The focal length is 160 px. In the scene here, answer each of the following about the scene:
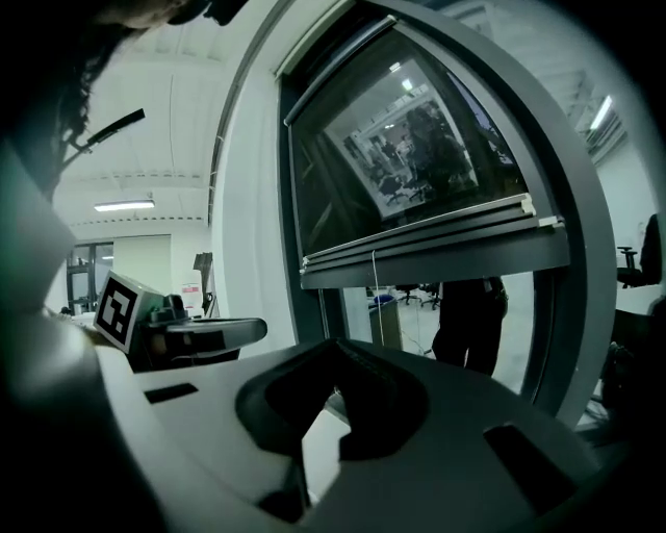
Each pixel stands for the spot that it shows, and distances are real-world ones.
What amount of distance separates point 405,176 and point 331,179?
258mm

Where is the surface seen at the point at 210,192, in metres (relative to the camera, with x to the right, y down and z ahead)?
(-2.128, -1.223, 2.169)

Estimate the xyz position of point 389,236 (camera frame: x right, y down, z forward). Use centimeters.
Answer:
(12.5, -5.9, 34.0)

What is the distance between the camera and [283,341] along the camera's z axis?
1.885ft

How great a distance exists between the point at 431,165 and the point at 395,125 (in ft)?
0.501

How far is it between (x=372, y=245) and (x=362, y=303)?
606 millimetres

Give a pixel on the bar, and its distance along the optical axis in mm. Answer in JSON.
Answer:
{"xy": [438, 250], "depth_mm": 262}

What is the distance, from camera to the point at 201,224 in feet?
10.616

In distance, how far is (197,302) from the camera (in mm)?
1474

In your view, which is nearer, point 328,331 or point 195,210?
point 328,331

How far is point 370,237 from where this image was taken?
14.85 inches

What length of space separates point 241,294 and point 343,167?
542 millimetres

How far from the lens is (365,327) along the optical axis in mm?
895

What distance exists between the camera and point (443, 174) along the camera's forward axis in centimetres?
24.8

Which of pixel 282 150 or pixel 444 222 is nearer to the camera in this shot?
pixel 444 222

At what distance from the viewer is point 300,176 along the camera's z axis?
611mm

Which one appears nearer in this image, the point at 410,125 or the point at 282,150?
the point at 410,125

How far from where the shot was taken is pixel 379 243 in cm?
35.7
